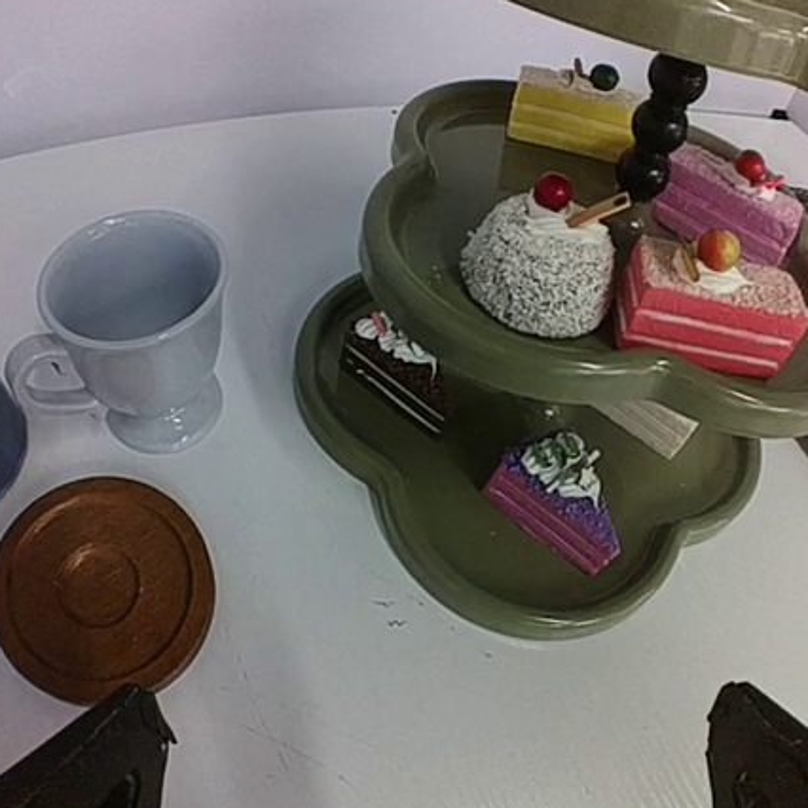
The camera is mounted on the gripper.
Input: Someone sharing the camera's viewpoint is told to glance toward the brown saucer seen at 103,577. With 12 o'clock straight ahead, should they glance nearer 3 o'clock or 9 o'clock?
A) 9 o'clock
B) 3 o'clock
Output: A
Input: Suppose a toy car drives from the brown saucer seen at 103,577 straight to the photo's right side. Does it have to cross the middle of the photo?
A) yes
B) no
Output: A
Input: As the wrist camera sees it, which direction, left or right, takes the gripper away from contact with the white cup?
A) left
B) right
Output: B
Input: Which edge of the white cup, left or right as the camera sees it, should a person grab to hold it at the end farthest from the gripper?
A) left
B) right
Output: A
